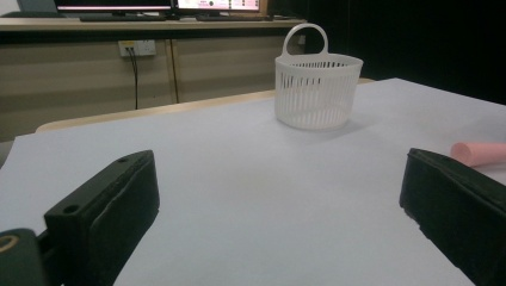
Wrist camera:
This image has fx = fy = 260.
- the white basket at 316,78 width: 12 centimeters
- depth to the loop handle at 306,25: 39 centimeters
